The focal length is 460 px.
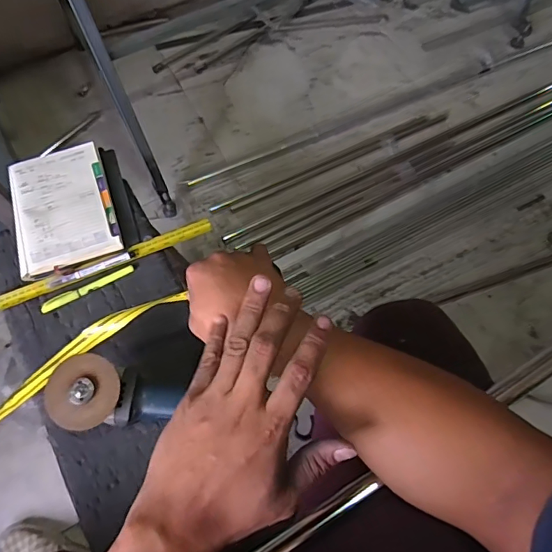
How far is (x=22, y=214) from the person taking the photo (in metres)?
0.72

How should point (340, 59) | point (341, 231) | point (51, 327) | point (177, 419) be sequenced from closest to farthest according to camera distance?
point (177, 419), point (51, 327), point (341, 231), point (340, 59)

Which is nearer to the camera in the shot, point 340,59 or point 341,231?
point 341,231

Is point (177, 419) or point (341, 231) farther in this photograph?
point (341, 231)

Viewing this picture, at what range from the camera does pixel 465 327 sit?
1098 millimetres

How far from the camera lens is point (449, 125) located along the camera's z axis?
1.31 metres

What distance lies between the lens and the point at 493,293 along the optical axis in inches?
43.48

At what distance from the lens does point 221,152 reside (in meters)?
1.26

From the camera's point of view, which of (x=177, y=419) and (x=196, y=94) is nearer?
(x=177, y=419)

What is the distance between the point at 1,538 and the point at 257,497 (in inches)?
33.56

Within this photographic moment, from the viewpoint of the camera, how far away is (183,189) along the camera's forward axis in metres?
1.20

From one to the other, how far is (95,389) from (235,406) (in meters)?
0.30

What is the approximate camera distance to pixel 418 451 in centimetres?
36.8

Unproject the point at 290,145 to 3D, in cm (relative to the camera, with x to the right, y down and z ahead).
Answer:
(3.8, -35.2, 123.4)

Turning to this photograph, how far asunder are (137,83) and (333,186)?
623 millimetres

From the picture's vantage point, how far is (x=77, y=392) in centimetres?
56.4

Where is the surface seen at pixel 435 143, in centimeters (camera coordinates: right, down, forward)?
(44.0, -36.6, 127.1)

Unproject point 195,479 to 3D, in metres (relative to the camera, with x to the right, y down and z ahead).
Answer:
(-0.056, 0.140, 0.328)

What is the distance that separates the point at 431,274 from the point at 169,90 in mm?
875

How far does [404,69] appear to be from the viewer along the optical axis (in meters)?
1.43

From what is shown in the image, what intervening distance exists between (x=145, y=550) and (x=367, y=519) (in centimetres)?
26.6

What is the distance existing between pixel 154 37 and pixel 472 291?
98.7 cm

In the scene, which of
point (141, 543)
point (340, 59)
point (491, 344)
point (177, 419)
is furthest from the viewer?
point (340, 59)
